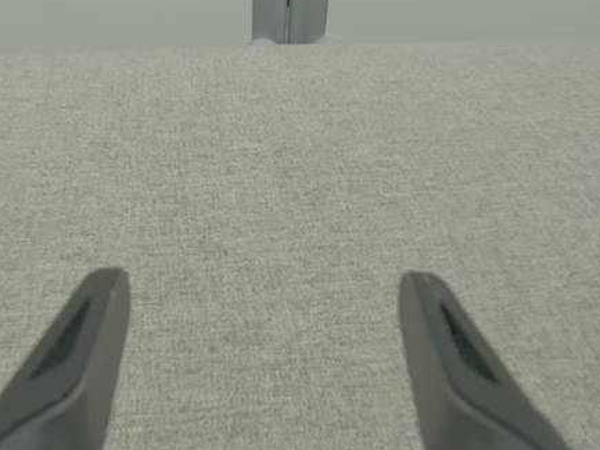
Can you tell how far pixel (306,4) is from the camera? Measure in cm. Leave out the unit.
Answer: 65.4
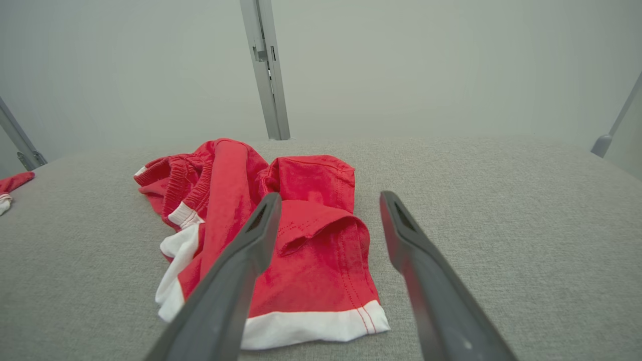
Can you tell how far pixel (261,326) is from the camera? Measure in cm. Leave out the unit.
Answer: 16.4
